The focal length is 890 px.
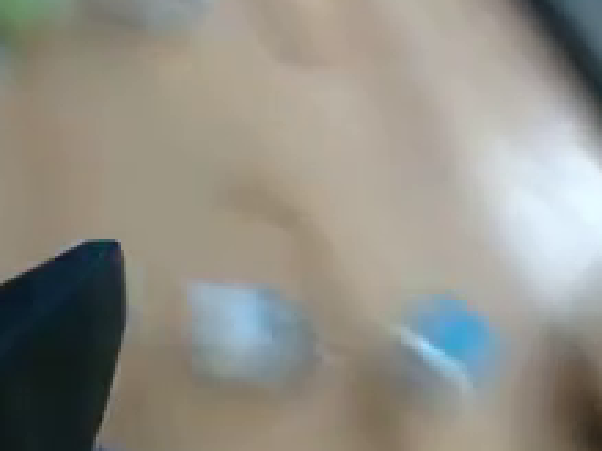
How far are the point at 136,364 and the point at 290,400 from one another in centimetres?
6.0

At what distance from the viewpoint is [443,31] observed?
0.554m

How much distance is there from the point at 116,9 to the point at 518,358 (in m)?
0.265

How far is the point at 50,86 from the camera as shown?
1.369ft

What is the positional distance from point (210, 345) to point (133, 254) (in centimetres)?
6.1

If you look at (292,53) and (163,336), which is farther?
(292,53)

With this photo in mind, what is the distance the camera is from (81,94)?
1.378 feet

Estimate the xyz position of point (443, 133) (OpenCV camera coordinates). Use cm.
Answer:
(7.9, -5.1, 48.9)

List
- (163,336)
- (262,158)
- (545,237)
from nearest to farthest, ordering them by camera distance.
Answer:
(163,336)
(262,158)
(545,237)

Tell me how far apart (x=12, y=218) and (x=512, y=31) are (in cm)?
35.6

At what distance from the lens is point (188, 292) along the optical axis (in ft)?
1.217

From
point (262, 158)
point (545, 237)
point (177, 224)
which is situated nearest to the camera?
point (177, 224)

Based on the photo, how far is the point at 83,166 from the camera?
395 millimetres

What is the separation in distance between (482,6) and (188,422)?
1.221ft

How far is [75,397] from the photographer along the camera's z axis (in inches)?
3.82

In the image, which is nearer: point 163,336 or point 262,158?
point 163,336

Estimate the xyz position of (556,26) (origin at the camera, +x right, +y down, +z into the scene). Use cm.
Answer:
(17.4, -13.5, 58.7)

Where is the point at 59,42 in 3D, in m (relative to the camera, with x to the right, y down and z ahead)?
(-0.116, -0.089, 0.438)

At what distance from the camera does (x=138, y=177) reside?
0.400 m

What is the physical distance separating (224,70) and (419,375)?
0.194 m

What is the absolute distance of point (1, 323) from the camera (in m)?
0.086

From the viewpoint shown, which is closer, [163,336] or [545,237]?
[163,336]

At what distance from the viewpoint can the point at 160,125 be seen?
1.393 feet
